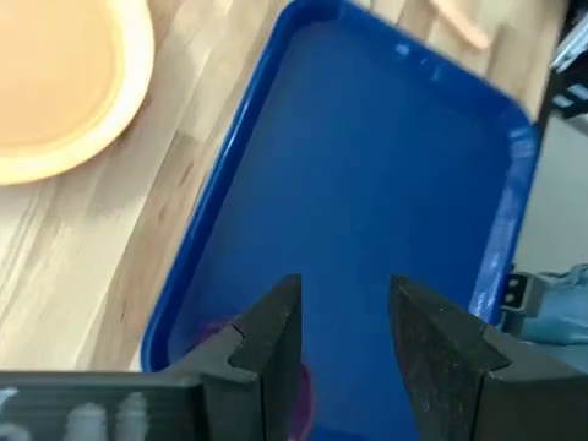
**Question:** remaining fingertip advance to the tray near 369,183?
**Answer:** Approx. 0.344 m

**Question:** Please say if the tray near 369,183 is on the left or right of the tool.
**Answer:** Right

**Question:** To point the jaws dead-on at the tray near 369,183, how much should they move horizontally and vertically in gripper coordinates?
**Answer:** Right by 0.051 m, down by 0.055 m

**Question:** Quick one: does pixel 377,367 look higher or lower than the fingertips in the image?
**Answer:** Lower

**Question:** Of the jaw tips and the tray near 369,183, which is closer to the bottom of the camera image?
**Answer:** The jaw tips

